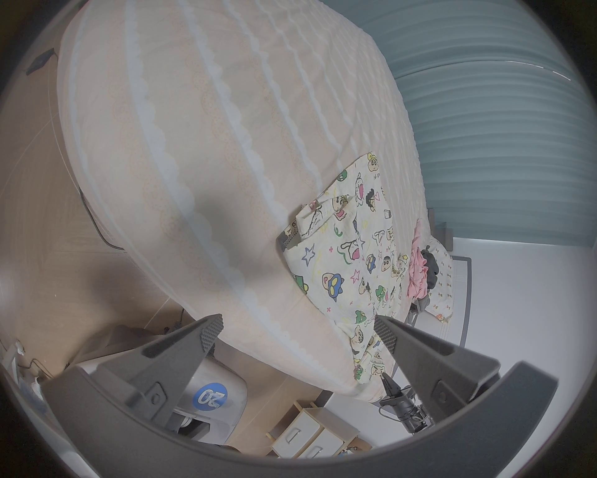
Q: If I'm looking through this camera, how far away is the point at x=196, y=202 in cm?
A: 12.0 centimeters
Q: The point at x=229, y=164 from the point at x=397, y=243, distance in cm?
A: 55.0 centimeters
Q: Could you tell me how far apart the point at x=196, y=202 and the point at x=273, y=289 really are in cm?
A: 11.9 centimeters
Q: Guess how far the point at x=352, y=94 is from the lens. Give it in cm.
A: 28.3 centimeters
